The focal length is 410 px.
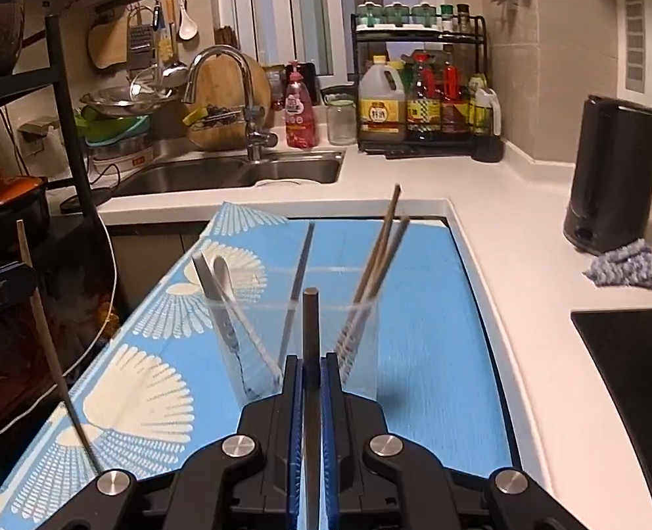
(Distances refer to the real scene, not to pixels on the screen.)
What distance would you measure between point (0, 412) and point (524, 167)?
125.6 centimetres

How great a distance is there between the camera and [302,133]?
1.215 meters

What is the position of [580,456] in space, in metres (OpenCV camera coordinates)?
(0.211, 0.155, 0.255)

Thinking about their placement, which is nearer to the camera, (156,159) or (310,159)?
(310,159)

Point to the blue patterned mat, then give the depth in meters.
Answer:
(429, 340), 0.485 meters

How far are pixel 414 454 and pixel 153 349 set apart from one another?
1.580 feet

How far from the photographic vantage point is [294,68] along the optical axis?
1143 millimetres

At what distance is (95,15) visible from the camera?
3.672 ft

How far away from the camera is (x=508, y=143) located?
37.62 inches

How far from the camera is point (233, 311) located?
33.3 centimetres

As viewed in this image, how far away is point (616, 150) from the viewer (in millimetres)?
448

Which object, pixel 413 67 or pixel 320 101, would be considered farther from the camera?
pixel 320 101

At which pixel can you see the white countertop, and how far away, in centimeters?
(521, 248), 57.4 centimeters

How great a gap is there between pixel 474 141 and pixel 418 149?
0.560 ft

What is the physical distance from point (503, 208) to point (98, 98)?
3.814ft

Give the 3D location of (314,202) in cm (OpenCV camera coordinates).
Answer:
(-2.3, -12.4, 80.1)

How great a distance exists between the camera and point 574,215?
556mm

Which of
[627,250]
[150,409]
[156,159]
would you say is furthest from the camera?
[156,159]

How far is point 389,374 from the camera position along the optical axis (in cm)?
44.0

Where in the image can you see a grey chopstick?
(311, 432)
